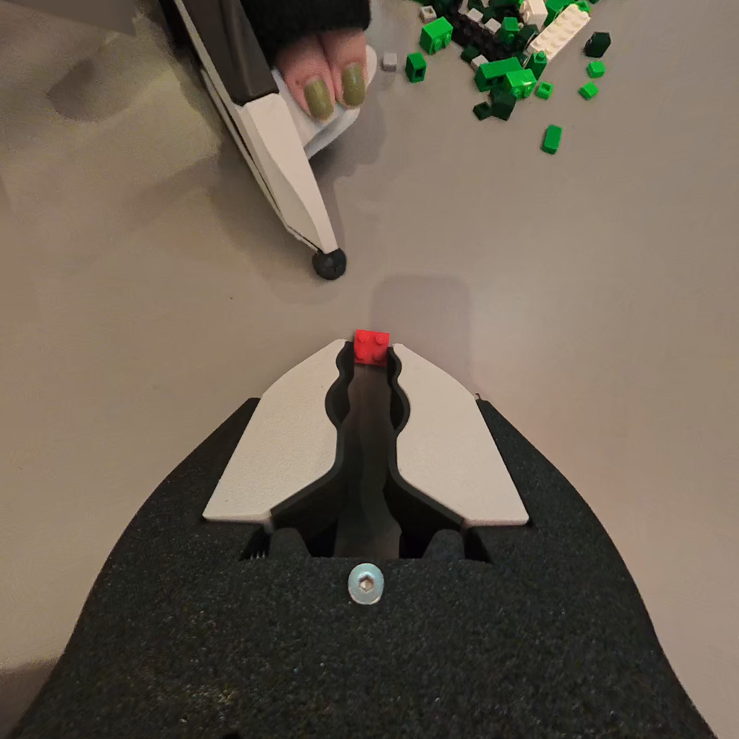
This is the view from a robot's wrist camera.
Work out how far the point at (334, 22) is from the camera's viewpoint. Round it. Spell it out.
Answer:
Four inches.
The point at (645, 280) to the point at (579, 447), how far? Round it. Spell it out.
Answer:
Four inches.
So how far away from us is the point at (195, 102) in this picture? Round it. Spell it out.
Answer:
Six inches.
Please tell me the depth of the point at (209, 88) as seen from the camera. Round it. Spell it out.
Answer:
Five inches.
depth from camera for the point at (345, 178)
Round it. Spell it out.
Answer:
Six inches.
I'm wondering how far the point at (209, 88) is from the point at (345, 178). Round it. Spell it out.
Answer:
Three inches.
